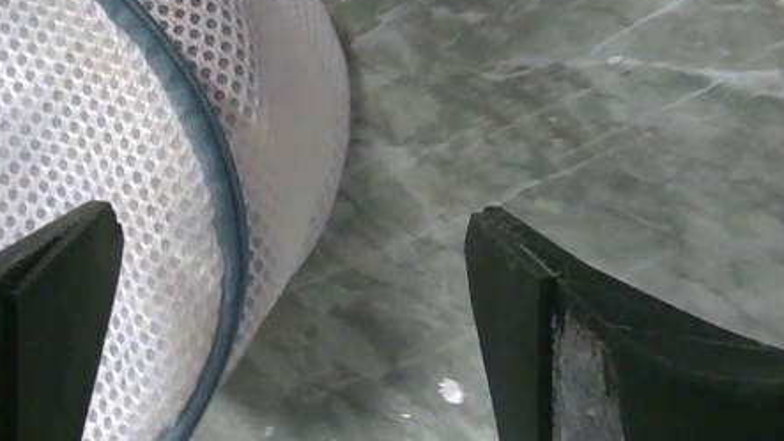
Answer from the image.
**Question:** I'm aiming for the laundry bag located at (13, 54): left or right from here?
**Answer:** left

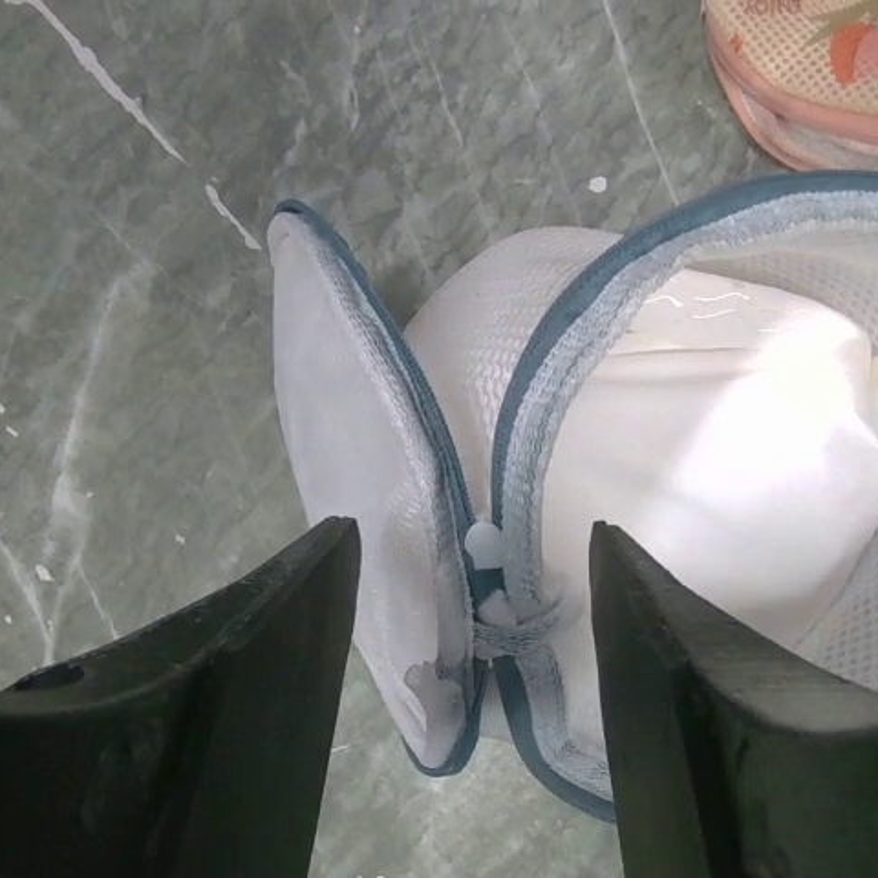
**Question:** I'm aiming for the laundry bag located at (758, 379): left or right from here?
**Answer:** right

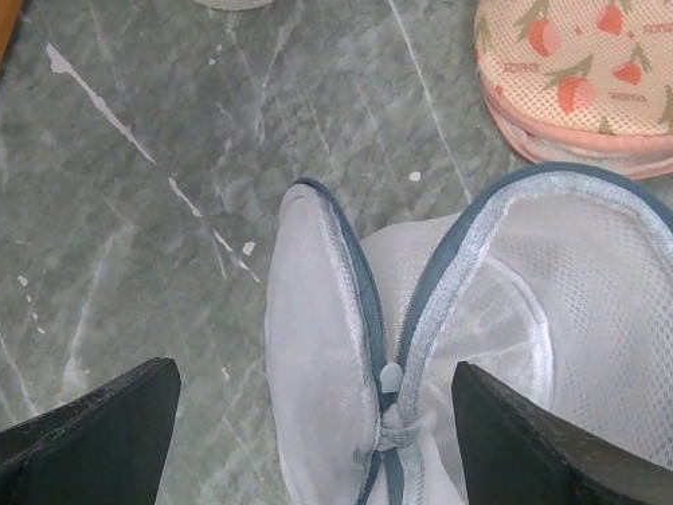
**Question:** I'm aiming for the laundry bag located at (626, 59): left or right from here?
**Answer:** right

